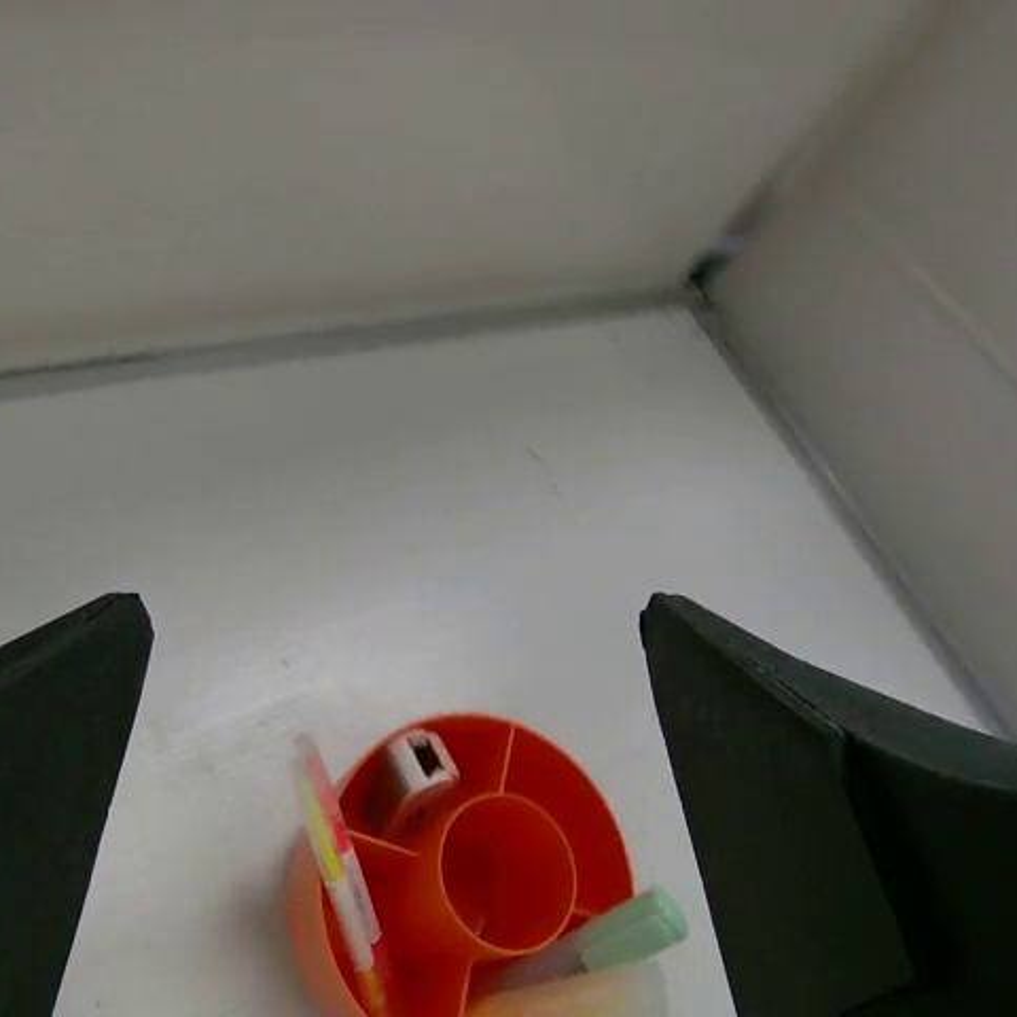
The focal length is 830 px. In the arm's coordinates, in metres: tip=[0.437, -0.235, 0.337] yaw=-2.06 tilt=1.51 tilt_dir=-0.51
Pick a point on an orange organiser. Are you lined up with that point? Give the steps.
Orange organiser: at (518, 859)
Going straight down, the gripper lands at: (184, 920)
Gap right in the picture: about 0.133 m
Gap up in the picture: about 0.019 m
Picture right, in the arm's axes = (cos(yaw), sin(yaw)) = (cos(-2.06), sin(-2.06)) = (-0.470, -0.883)
Picture up, in the arm's axes = (-sin(yaw), cos(yaw)) = (0.883, -0.470)
Move = gap right * picture right + gap up * picture up = 0.133 * (-0.470, -0.883) + 0.019 * (0.883, -0.470) = (-0.046, -0.126) m
New position = tip + move = (0.437, -0.235) + (-0.046, -0.126) = (0.391, -0.361) m
Length of the move = sqrt((-0.046)^2 + (-0.126)^2) = 0.134 m
Lined up (within 0.02 m)? 0.134 >= 0.02, so no
